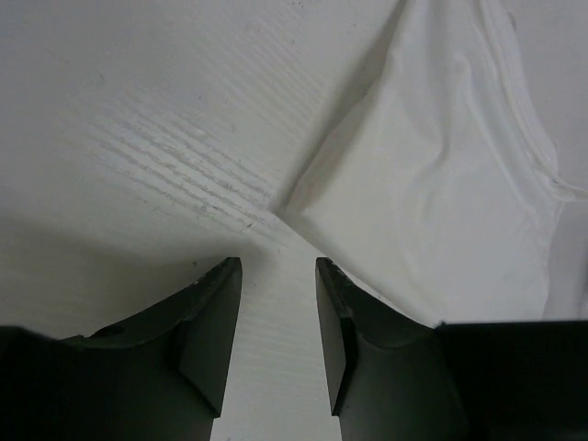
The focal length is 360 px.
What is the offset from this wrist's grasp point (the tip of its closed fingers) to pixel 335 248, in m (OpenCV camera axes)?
(0.031, -0.004, 0.041)

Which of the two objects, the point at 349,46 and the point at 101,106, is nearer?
the point at 101,106

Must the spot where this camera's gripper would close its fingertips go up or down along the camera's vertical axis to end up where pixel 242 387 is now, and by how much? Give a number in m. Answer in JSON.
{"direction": "down", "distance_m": 0.059}

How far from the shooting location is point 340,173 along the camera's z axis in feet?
0.603

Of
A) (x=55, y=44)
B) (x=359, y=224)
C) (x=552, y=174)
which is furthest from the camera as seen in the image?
(x=552, y=174)

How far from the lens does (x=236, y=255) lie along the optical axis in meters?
0.154

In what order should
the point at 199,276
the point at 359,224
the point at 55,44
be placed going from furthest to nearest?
the point at 359,224 > the point at 199,276 > the point at 55,44

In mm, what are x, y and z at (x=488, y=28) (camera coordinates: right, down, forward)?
(142, -139, 250)

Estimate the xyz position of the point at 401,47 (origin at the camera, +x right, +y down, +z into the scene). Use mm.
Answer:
(63, -99, 197)

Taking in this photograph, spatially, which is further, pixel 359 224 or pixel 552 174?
pixel 552 174

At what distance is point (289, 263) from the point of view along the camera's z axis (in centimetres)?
17.3

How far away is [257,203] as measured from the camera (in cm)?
15.6

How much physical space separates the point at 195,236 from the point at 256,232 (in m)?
0.029

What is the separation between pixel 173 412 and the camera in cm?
7.0

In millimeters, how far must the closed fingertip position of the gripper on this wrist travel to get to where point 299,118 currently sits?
67

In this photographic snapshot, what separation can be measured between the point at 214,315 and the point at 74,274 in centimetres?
5.2

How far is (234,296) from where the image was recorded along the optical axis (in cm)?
13.7

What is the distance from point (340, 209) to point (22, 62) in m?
0.140

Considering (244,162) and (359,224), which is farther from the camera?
(359,224)

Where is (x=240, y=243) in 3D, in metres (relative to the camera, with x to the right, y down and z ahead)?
(-0.020, 0.007, 0.154)

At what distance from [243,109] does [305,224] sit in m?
0.061

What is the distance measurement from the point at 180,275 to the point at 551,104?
38.3cm

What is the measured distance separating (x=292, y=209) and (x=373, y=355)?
0.123m

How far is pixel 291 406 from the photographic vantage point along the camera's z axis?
0.189m

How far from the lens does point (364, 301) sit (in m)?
0.094

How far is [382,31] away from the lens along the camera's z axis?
0.186 meters

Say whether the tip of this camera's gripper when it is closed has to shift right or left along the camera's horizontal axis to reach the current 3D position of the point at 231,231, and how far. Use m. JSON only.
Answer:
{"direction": "left", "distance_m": 0.019}
